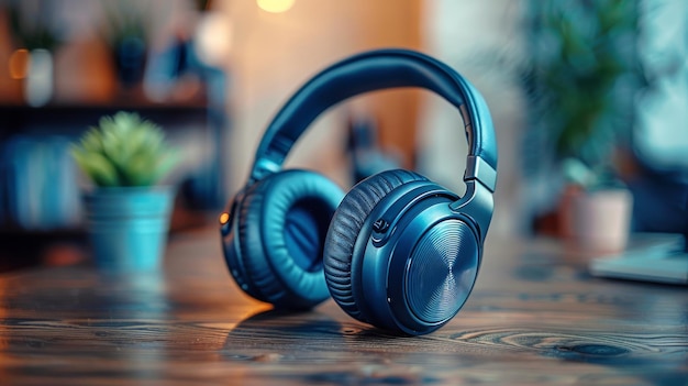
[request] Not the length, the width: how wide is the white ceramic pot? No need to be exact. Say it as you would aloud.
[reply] eighty-one millimetres
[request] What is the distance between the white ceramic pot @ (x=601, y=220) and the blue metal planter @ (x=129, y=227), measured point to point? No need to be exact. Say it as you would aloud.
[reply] five hundred sixty-seven millimetres
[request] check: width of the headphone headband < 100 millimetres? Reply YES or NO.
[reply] NO
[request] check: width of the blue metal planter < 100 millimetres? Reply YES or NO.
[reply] YES
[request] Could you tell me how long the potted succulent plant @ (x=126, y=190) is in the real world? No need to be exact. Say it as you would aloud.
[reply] one hundred thirty-five millimetres
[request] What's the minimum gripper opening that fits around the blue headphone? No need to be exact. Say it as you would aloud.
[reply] one hundred seventy-one millimetres
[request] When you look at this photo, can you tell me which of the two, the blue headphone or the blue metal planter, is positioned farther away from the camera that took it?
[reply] the blue metal planter
